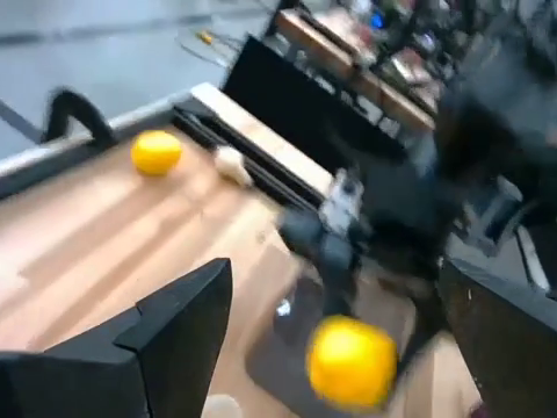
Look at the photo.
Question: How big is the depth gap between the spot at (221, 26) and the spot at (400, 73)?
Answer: Approx. 1.81 m.

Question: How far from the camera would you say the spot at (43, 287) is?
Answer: Approx. 0.36 m.

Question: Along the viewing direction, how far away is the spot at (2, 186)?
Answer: Approx. 0.40 m.

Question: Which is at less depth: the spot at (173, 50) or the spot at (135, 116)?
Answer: The spot at (135, 116).

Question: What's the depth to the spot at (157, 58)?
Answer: Approx. 2.55 m.

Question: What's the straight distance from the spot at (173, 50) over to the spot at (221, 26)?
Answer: Approx. 0.93 m.

